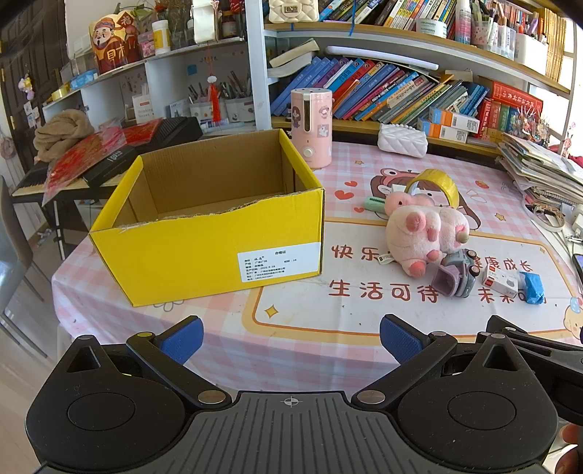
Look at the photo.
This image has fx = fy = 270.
The nearer to the camera, of the spot at pixel (x=247, y=313) and the spot at pixel (x=161, y=39), is the spot at pixel (x=247, y=313).
As far as I can tell, the spot at pixel (x=413, y=165) is 0.561 metres from the camera.
A straight line from the spot at pixel (x=169, y=238) to the spot at pixel (x=245, y=187) would be 0.233 metres long.
The picture puts the spot at pixel (x=245, y=187) at a depth of 0.447 metres.
Of the spot at pixel (x=492, y=291) and the spot at pixel (x=169, y=238), the more distant from the viewpoint is the spot at pixel (x=492, y=291).
The spot at pixel (x=133, y=214) lies at roughly 0.321 metres from the camera.
